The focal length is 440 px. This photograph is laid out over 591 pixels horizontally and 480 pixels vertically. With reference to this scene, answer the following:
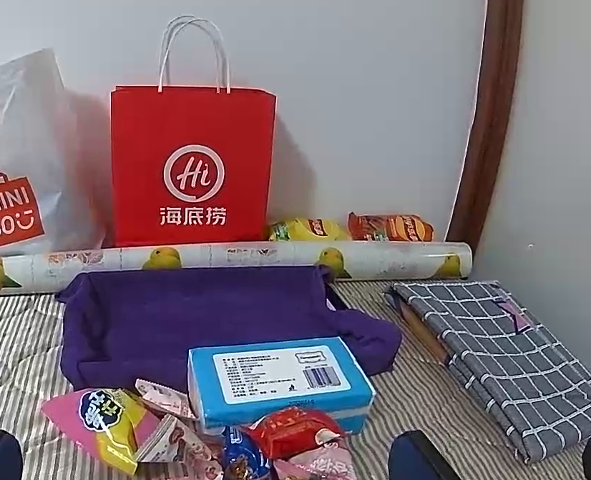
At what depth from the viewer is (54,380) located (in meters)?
0.39

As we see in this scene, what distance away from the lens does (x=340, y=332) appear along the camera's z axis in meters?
0.54

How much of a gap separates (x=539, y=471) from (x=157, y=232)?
1.932 feet

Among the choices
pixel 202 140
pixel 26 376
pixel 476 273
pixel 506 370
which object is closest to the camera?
pixel 26 376

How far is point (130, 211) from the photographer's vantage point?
597 mm

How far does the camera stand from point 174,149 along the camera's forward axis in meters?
0.58

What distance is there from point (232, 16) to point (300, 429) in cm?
59.6

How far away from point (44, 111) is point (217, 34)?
0.968 feet

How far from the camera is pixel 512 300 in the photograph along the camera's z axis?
662 millimetres

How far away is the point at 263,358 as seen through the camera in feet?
1.29

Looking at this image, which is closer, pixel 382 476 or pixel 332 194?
pixel 382 476

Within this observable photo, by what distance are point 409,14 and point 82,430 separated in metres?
0.81

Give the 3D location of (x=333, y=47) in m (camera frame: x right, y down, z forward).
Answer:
(0.077, -0.329, 0.704)

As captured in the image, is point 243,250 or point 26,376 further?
point 243,250

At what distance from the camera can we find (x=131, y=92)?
53.0 centimetres

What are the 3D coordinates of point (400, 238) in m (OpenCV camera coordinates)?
(0.197, -0.006, 0.812)

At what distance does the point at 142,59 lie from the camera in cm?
60.8

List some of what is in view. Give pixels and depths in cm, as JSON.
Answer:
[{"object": "blue box", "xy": [277, 383], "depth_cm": 36.4}]
